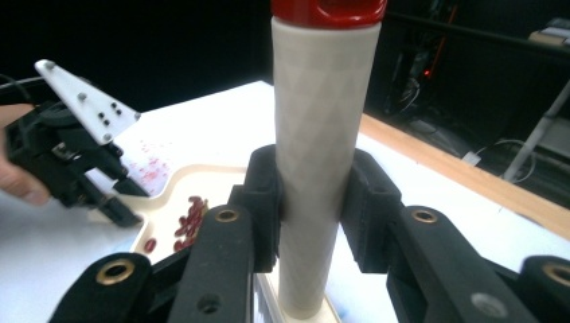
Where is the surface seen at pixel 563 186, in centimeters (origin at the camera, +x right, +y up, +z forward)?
(144.7, -13.0, 150.5)

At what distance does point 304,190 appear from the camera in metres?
0.09

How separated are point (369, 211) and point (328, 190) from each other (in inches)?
0.55

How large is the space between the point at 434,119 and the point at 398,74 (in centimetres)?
46.0

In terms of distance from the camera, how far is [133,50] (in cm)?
99.2

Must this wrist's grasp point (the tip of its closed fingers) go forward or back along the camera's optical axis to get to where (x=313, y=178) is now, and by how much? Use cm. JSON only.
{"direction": "back", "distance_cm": 3.0}

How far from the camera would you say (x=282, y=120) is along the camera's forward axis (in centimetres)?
7.7

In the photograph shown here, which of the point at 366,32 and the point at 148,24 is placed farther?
the point at 148,24

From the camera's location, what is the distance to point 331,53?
0.06m

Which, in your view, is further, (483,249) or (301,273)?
(483,249)

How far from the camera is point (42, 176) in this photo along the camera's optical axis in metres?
0.25

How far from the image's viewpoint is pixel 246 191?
0.08 meters

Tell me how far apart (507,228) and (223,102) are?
0.49 meters

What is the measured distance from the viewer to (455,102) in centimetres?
173.4

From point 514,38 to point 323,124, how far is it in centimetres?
111.5

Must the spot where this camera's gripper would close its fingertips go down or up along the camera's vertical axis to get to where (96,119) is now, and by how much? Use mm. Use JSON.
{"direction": "up", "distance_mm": 41}

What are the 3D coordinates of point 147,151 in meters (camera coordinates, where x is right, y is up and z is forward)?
(-0.204, 0.015, 0.434)

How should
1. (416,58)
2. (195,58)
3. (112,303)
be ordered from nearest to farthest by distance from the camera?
(112,303) < (195,58) < (416,58)

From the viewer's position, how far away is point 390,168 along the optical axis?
0.43 metres

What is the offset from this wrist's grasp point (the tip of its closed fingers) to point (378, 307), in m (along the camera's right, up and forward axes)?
(0.076, -0.126, 0.152)

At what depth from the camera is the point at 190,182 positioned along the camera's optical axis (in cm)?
38.0

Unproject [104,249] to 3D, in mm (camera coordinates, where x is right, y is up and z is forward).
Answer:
(-183, -90, 294)

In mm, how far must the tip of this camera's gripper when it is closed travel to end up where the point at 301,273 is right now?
37

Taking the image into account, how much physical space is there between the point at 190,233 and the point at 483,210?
361 mm

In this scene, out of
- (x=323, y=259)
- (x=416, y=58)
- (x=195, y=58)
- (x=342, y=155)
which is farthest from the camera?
(x=416, y=58)

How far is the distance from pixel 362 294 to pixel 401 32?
1470 mm

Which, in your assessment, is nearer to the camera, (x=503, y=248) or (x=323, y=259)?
(x=323, y=259)
